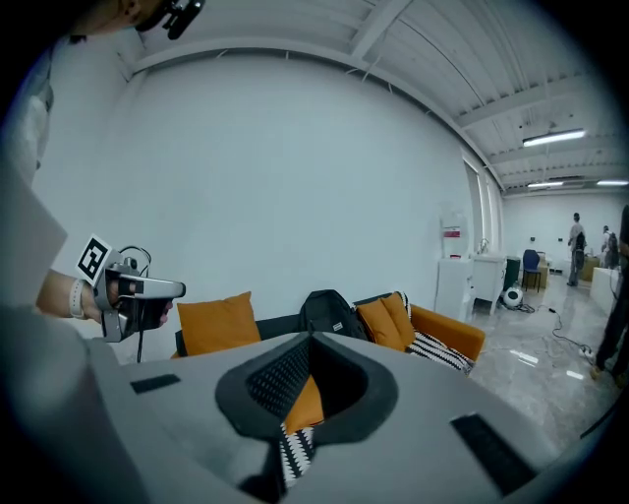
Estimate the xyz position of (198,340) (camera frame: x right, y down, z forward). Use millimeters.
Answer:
(-519, 384, 502)

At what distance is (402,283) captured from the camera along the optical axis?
3.511 ft

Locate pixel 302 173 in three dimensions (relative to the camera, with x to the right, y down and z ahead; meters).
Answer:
(-0.074, -0.464, 0.802)

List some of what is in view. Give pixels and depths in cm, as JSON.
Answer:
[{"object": "backpack", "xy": [329, 313], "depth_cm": 76.2}]

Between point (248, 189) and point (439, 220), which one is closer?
point (248, 189)

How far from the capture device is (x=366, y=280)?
96.2 centimetres

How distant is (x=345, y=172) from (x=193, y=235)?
960 mm

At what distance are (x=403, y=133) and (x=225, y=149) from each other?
4.928 ft

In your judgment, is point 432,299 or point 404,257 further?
point 432,299

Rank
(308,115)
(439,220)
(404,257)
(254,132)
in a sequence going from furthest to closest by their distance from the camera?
(439,220), (404,257), (308,115), (254,132)

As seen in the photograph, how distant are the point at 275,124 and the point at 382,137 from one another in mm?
857

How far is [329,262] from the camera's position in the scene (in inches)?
34.64

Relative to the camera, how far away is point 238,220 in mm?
707

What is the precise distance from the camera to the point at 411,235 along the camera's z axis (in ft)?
3.54

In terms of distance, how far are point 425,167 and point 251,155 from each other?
5.013 ft

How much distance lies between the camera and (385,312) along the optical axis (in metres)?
0.85

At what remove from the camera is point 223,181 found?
66.3cm

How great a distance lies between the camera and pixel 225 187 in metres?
0.67
